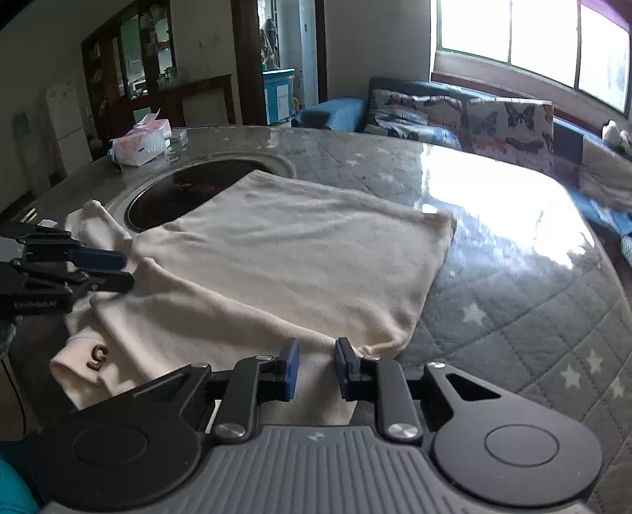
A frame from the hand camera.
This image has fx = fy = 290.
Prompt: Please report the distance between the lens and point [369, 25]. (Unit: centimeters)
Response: 150.5 cm

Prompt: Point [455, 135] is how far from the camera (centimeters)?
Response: 156.0 cm

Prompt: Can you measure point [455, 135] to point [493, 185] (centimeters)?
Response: 150.5 cm

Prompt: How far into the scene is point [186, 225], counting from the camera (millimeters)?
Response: 308 mm

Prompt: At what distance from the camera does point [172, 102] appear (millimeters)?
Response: 2201 mm

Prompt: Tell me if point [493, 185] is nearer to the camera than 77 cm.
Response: yes

